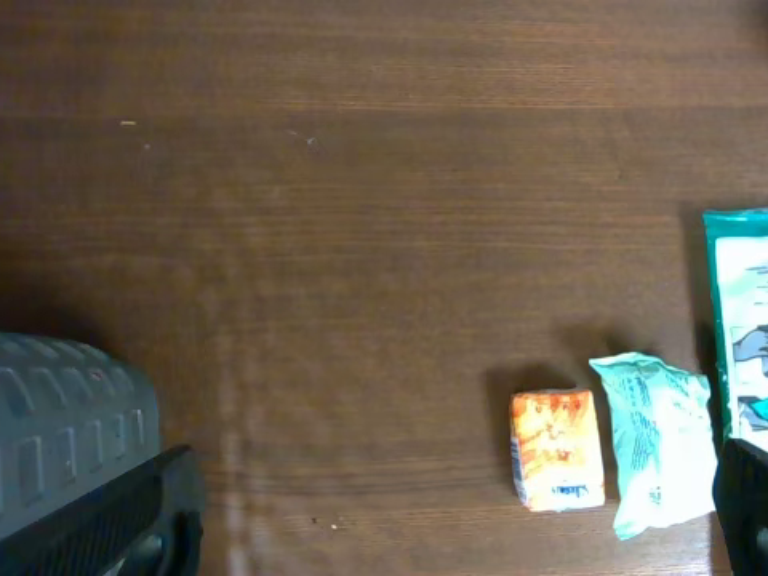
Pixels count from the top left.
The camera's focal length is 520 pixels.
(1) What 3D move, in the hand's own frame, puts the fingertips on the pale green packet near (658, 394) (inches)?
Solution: 4.8 in right, 5.0 in down, 7.5 in forward.
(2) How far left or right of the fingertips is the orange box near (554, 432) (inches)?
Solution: 2.3 in right.
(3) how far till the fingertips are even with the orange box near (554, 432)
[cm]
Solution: 19.0 cm.
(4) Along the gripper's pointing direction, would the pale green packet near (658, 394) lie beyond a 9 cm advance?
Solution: Yes.
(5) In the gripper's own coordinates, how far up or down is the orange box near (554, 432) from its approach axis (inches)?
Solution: 6.3 in down.
